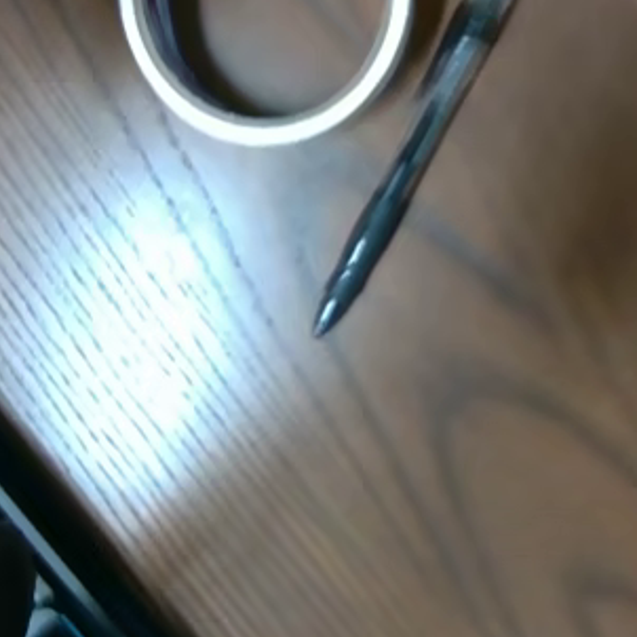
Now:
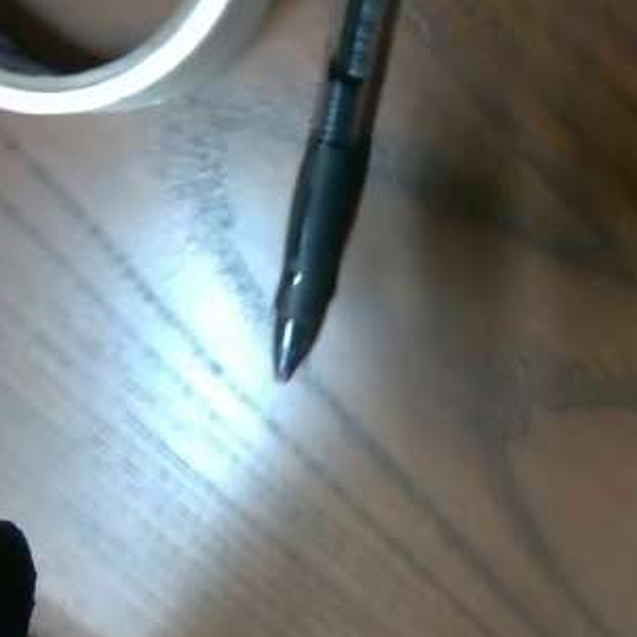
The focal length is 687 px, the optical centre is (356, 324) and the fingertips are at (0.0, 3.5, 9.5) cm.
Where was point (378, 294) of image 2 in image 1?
[390, 297]
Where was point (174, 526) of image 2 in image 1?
[203, 425]
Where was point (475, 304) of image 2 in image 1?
[451, 318]
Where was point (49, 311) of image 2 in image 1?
[162, 257]
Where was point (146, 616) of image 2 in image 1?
[162, 488]
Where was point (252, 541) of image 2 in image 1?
[259, 447]
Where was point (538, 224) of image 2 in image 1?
[499, 277]
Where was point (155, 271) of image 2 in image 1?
[246, 248]
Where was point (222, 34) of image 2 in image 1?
[343, 118]
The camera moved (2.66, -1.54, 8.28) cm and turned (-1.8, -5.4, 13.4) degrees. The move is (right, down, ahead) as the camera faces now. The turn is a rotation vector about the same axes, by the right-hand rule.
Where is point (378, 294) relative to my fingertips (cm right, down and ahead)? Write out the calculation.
Match in image 1: (390, 297)
Lens distortion: small
Corrected for the turn = (390, 297) rotated by (1.8, 5.4, -13.4) degrees = (445, 260)
Shift in x = 445 - 378 = 67 px
Pixels from centre = 445 - 356 = 89 px
Depth = (focal length * move right - pixels from centre * move ahead) / shift = (687 * 2.66 - 89 * 8.28) / 67 = (1827.42 - 736.92) / 67 = 1090.5 / 67 = 16.3 cm
Right of the camera = (x - centre x) * depth / focal length = (378 - 356) * 16.3 / 687 = 0.5 cm
Down from the camera = (y - centre y) * depth / focal length = (294 - 324) * 16.3 / 687 = -0.7 cm
From the fingertips = (right, down, depth) - fingertips = (0.5, -0.7, 16.3) - (0.0, 3.5, 9.5) = (0.5, -4.2, 6.8) cm
If I closed now, would that point be between the fingertips? no
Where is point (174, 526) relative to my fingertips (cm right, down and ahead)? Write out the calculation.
Match in image 1: (203, 425)
Lens distortion: small
Corrected for the turn = (203, 425) rotated by (1.8, 5.4, -13.4) degrees = (294, 426)
Shift in x = 294 - 174 = 120 px
Pixels from centre = 294 - 356 = -62 px
Depth = (focal length * move right - pixels from centre * move ahead) / shift = (687 * 2.66 - (-62) * 8.28) / 120 = (1827.42 - (-513.36)) / 120 = 2340.78 / 120 = 19.5 cm
Right of the camera = (x - centre x) * depth / focal length = (174 - 356) * 19.5 / 687 = -5.2 cm
Down from the camera = (y - centre y) * depth / focal length = (526 - 324) * 19.5 / 687 = 5.7 cm
From the fingertips = (right, down, depth) - fingertips = (-5.2, 5.7, 19.5) - (0.0, 3.5, 9.5) = (-5.2, 2.2, 10.0) cm
If I closed now, would that point be between the fingertips? no
